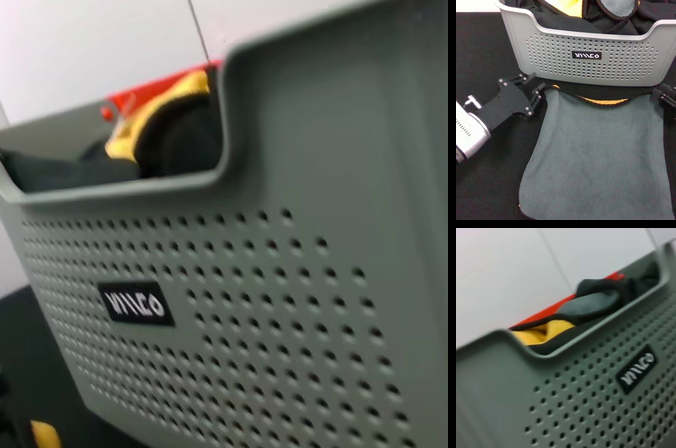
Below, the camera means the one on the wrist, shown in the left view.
how far apart the storage box at <331, 326> and the spot at pixel <427, 93>
No need to be exact.
Answer:
About 94 millimeters, straight-line.
whats closer to the camera the spot at pixel <43, 43> or the spot at pixel <378, 312>
Answer:
The spot at pixel <378, 312>, I think.
depth of the storage box at <331, 326>
No need to be exact.
Answer:
Around 236 millimeters.
What's the z-distance of the spot at pixel <171, 362> from the camera? No need to be exact.
Answer:
About 328 millimeters.
The spot at pixel <427, 93>: less than 400 millimeters from camera? Yes or no?
Answer:
yes
Distance between the spot at pixel <378, 312> and the spot at pixel <43, 43> please
No need to be exact.
Answer:
It's about 629 millimeters.
Tell me which of the spot at pixel <144, 291> and the spot at pixel <219, 202> is more distant from the lens.
Answer:
the spot at pixel <144, 291>
